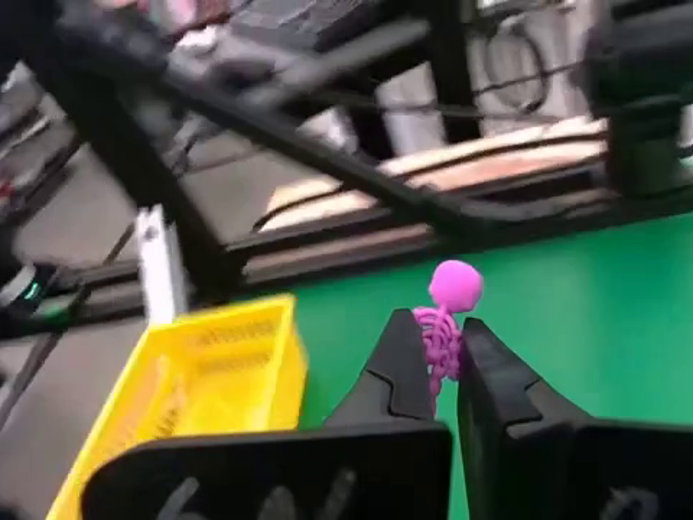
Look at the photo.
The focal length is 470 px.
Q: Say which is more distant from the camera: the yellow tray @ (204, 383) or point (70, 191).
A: Farther: point (70, 191)
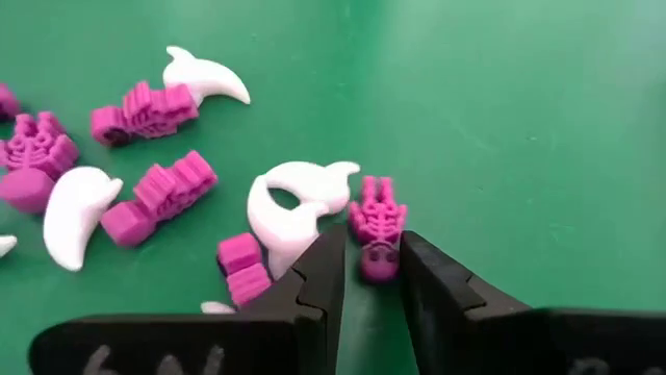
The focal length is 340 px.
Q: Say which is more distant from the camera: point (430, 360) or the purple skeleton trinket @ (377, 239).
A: Farther: the purple skeleton trinket @ (377, 239)
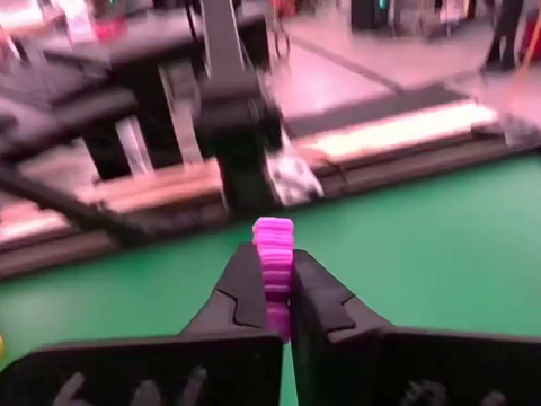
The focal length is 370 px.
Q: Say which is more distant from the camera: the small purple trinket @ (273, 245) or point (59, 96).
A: Farther: point (59, 96)
